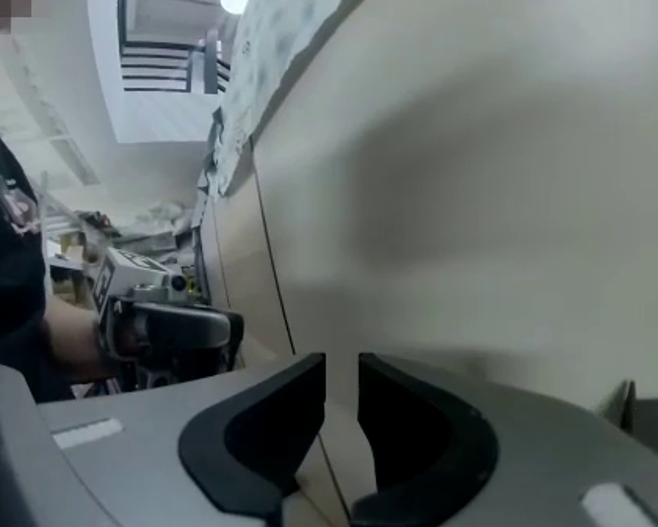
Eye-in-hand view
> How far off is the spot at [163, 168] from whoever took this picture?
It's roughly 2.224 metres from the lens.
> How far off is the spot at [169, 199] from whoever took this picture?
It's roughly 2.747 metres from the lens.
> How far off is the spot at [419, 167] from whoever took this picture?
It's roughly 0.164 metres from the lens.
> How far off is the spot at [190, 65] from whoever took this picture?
It's roughly 2.003 metres from the lens.
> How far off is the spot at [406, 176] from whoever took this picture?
It's roughly 0.175 metres from the lens.
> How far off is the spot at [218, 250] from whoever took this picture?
It's roughly 1.207 metres from the lens.
